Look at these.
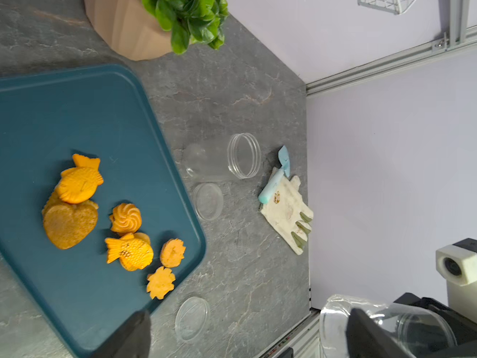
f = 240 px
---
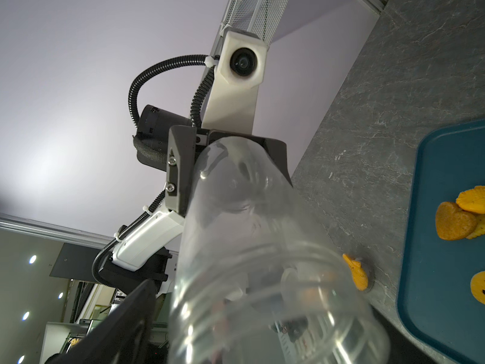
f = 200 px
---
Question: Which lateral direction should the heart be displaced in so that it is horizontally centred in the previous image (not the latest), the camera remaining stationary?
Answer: Right.

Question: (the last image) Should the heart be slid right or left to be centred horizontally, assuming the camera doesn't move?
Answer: Left.

